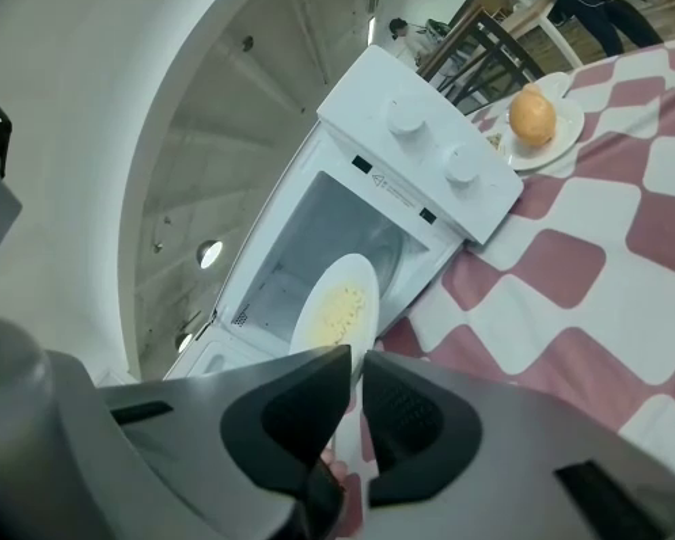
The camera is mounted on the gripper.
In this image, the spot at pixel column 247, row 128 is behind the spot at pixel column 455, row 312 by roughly 2.42 meters.
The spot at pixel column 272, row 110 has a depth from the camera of 2.76 meters.
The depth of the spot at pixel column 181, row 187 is 2.37 meters.
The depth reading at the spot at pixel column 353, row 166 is 0.20 meters.
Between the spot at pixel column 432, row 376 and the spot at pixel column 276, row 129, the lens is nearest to the spot at pixel column 432, row 376.
